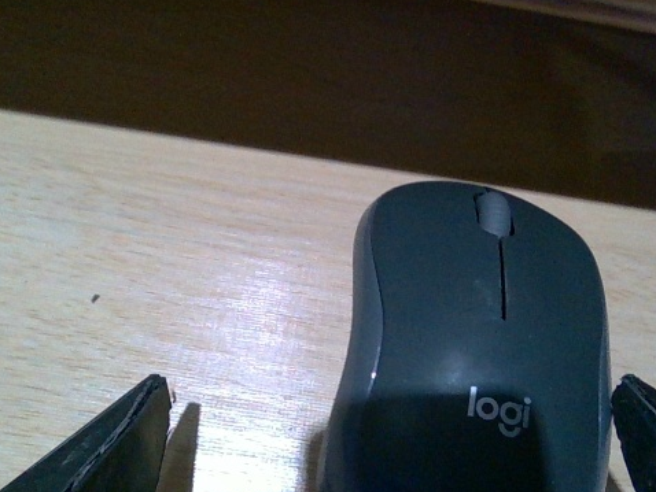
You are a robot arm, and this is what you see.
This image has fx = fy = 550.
what is distance between the pale pull-out shelf located at (109, 255) and the mouse located at (465, 392) -> 9.3 centimetres.
How far is the pale pull-out shelf located at (109, 255) from me, looking through this camera? -> 13.8 centimetres.
How far does the point at (471, 337) lie from the point of view of this shot? -> 10.2 centimetres.
The mouse located at (465, 392) and the point at (317, 207): which one is nearer to the camera? -> The mouse located at (465, 392).
How far is the point at (232, 463) from me, looking through this camera? -> 11.5 centimetres.
